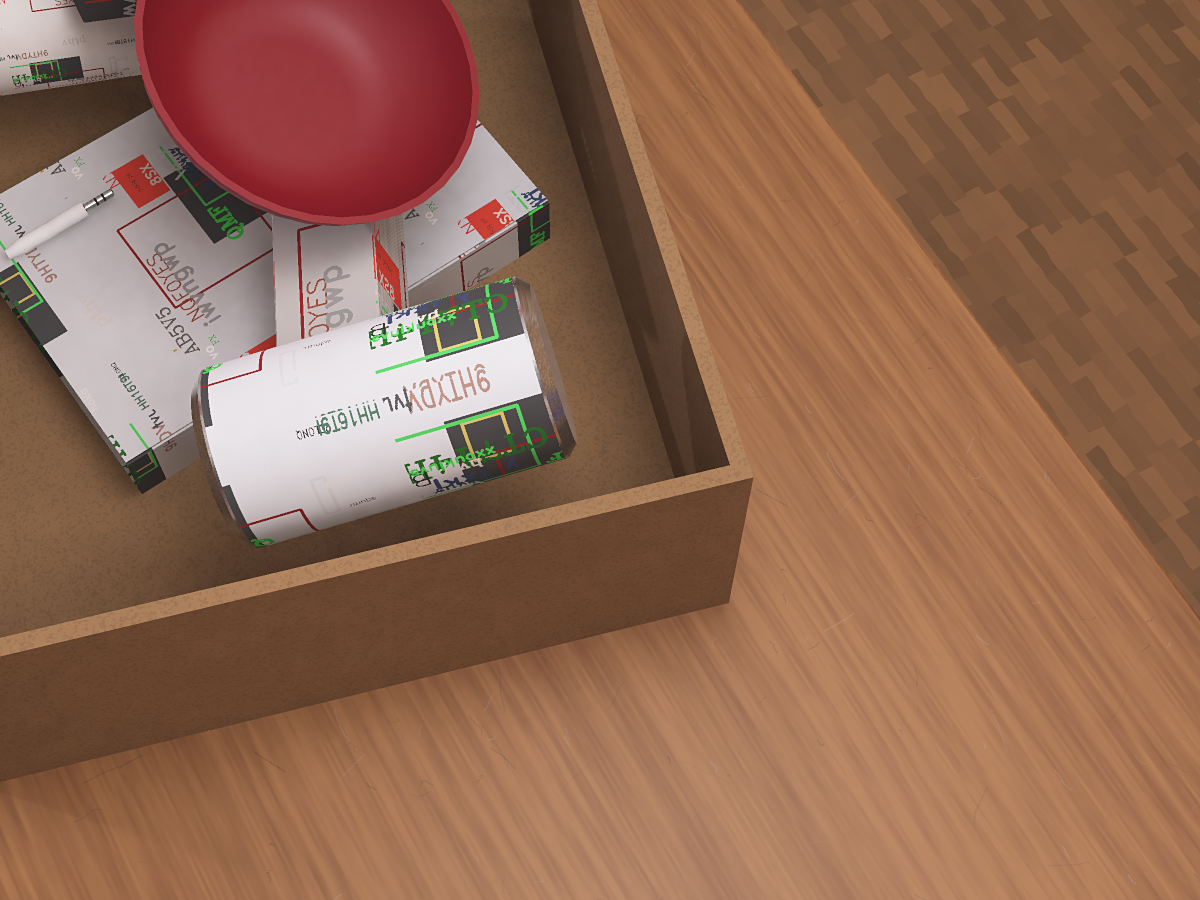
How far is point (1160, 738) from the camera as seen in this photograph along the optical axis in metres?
0.746

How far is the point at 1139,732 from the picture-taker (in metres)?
0.747

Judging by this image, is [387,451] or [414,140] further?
[414,140]

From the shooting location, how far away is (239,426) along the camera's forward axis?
638 mm

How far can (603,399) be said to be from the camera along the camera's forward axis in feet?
2.640

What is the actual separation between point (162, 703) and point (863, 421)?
31.0 cm

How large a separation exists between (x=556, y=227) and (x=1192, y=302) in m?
0.912

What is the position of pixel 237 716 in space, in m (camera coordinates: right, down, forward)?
(-0.140, 0.103, 0.737)

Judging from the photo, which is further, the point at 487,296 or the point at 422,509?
the point at 422,509

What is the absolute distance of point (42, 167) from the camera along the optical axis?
85.3cm

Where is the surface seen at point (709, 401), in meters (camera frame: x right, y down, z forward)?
(0.039, -0.017, 0.673)

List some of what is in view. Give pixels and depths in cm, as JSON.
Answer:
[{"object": "plug", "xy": [55, 226], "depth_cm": 79.8}, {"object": "bowl", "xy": [314, 99], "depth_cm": 75.9}]

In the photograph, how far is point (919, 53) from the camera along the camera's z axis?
5.589 feet

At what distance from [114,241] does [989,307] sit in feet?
3.115

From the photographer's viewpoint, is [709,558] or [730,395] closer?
[709,558]

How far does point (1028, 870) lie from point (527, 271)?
32.6cm

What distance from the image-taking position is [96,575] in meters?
0.768

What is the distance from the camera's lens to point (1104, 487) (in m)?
1.519
